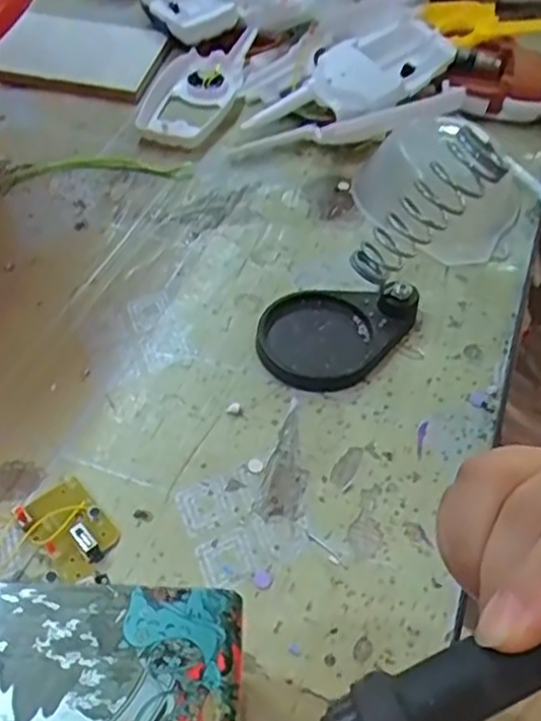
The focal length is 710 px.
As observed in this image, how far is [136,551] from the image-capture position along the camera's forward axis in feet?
1.043

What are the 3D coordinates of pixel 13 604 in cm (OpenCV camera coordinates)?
(-7.6, 7.3, 20.7)

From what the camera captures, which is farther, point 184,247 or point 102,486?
point 184,247

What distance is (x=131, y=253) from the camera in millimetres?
448

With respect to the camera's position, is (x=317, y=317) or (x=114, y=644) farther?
(x=317, y=317)

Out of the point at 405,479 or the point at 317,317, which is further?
the point at 317,317

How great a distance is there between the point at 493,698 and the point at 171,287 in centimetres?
31.7

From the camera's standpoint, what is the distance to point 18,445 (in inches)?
13.83

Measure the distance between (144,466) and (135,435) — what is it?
0.019 metres

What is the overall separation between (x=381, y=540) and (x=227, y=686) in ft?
0.469

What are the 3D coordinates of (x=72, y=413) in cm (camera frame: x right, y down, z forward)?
(-10.2, 2.8, 36.5)

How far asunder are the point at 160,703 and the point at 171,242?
0.316m

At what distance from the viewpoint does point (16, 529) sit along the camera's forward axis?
31.9 cm

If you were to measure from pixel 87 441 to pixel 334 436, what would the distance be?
12.5 centimetres

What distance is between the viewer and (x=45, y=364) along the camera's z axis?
38.4cm

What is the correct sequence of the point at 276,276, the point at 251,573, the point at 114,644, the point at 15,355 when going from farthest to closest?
the point at 276,276
the point at 15,355
the point at 251,573
the point at 114,644

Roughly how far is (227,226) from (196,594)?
302mm

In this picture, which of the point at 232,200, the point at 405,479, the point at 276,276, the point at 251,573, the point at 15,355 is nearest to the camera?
the point at 251,573

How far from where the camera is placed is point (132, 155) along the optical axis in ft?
1.685

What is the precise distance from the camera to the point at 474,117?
0.544 m

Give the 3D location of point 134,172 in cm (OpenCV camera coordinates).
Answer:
(-9.5, -13.1, 50.1)

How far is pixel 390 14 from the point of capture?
0.592m

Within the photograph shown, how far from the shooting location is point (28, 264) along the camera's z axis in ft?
1.440
